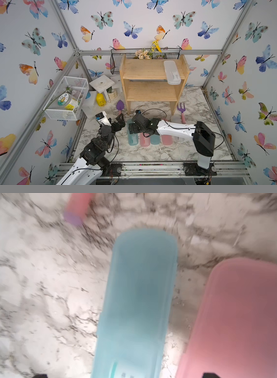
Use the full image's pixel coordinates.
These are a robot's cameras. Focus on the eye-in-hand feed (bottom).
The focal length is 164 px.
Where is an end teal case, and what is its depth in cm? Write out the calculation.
Location: (138, 303)
Edges: (97, 328), (164, 339)
Apparent size = √((164 - 97)² + (339 - 328)²) = 68 px
Actual size ≈ 8.3 cm
Depth = focal length · actual size / apparent size = 164 · 8.3 / 68 = 20.0 cm
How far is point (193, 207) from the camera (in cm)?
18.4
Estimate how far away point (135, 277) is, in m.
0.200
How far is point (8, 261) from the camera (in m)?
0.278
